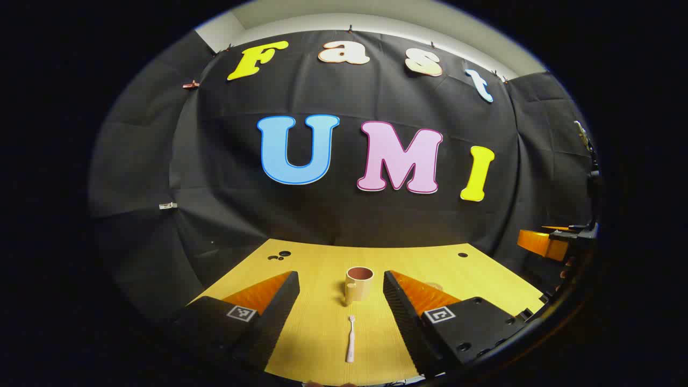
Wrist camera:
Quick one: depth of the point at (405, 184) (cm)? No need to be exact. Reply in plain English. Along the camera's viewing axis, the point at (405, 184) is 67 cm out.
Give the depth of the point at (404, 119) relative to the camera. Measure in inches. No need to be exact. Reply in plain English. The point at (404, 119) is at a depth of 23 in.
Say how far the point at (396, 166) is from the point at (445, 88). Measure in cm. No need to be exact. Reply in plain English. The straight-line distance between the point at (396, 166) and the point at (445, 88) is 49 cm.
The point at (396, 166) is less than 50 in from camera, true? Yes.
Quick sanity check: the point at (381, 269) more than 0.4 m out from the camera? Yes.
